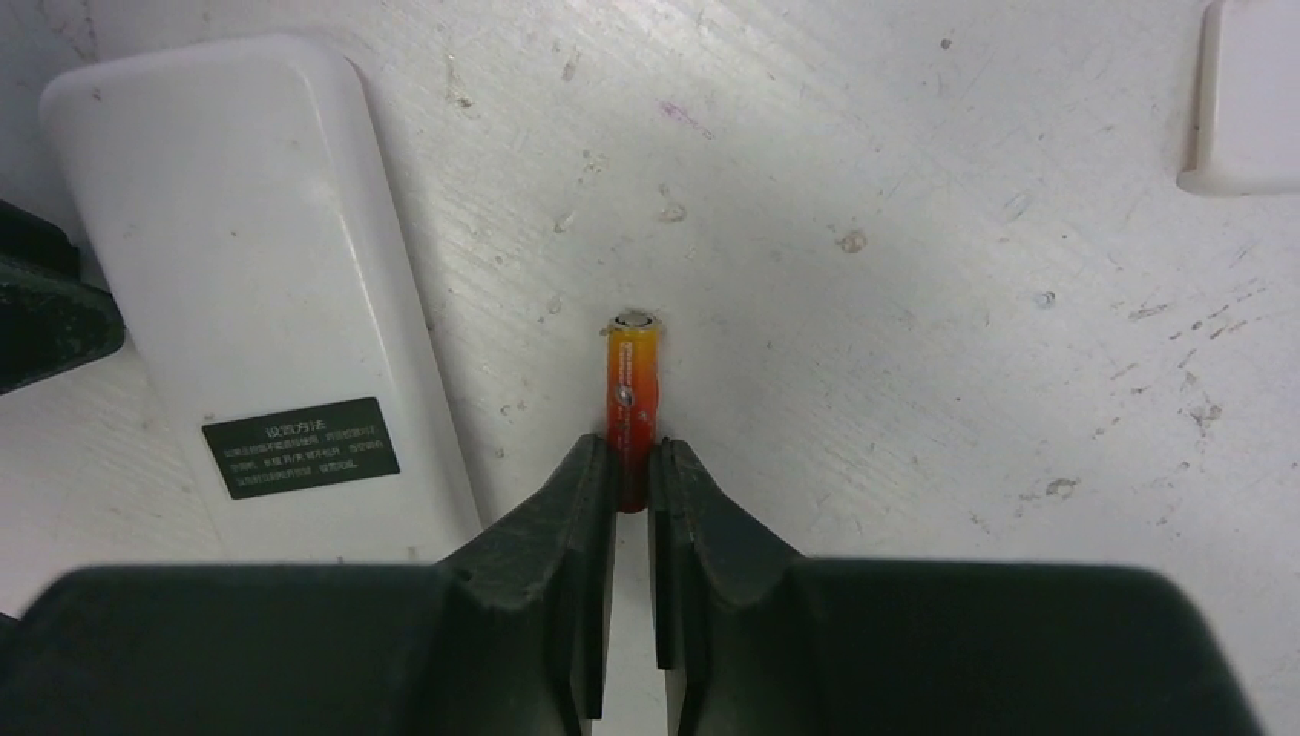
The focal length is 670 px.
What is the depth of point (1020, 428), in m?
0.148
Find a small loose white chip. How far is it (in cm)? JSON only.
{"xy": [1250, 92], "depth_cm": 12.1}
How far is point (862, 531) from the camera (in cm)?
15.7
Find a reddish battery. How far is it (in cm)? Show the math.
Position in the image: (635, 368)
Opposite edges: (633, 312), (633, 512)
Size in the image = 512 - 312 = 200 px
Physical size ≈ 4.4 cm
Depth = focal length * physical size / size in the image = 670 * 4.4 / 200 = 14.7 cm
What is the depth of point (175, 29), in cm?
12.3
